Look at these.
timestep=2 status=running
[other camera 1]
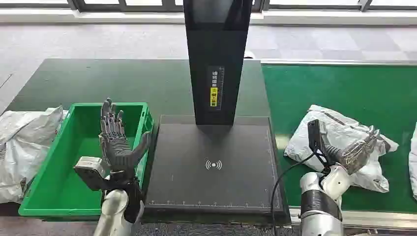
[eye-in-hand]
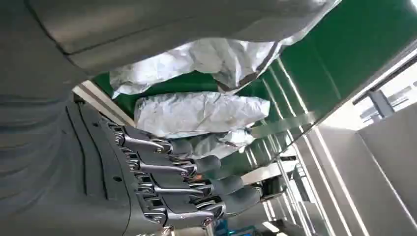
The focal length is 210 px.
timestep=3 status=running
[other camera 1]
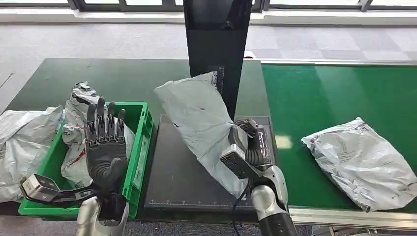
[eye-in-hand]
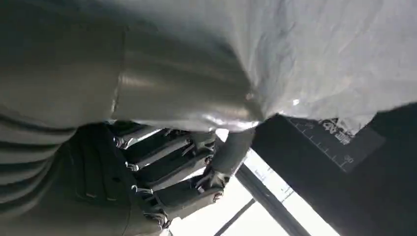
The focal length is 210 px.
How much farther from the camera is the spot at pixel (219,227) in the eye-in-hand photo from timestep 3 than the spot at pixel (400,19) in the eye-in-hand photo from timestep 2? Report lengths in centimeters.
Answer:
215
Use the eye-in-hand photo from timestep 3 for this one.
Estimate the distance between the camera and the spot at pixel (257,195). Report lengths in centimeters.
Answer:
255
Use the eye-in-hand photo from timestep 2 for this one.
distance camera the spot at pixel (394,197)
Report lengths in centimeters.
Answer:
270
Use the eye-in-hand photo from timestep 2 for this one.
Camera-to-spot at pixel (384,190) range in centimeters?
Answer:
275
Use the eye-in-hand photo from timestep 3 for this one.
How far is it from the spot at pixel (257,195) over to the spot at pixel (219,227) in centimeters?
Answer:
63
